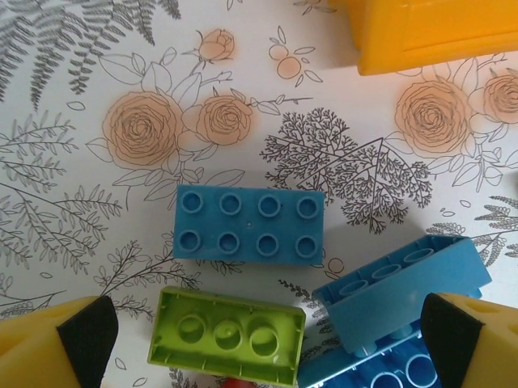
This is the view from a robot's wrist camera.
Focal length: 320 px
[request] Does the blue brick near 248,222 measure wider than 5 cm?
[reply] No
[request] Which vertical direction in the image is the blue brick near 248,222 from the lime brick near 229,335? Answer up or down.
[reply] Up
